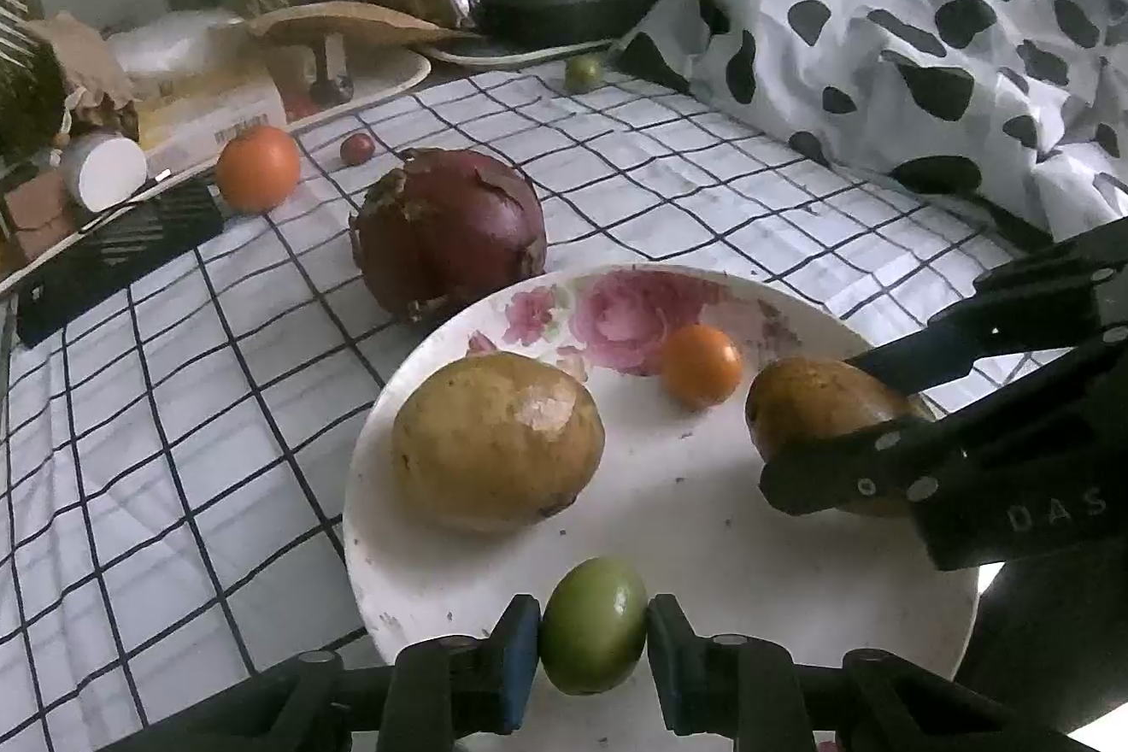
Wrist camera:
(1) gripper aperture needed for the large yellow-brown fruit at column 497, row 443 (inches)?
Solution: Approximately 2.3 inches.
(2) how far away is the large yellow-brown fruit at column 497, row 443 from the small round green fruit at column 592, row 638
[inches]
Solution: They're about 2.2 inches apart.
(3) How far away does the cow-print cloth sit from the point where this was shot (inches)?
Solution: 15.8 inches from the camera.
